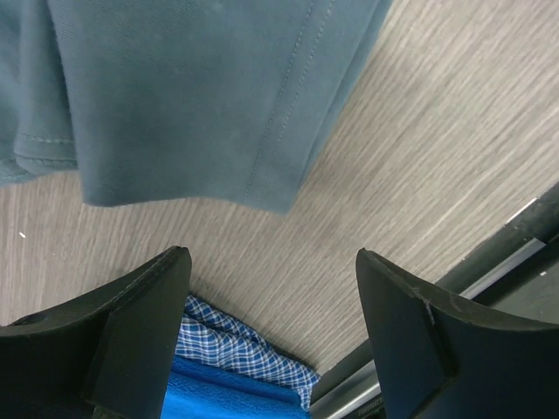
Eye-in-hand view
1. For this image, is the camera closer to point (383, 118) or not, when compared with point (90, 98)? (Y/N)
N
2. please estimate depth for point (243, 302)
The depth is 21.3 centimeters.
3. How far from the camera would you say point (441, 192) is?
I'd say 16.0 centimeters.
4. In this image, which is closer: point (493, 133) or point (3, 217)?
Looks like point (493, 133).
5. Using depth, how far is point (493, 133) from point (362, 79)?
My estimate is 6.1 centimeters.
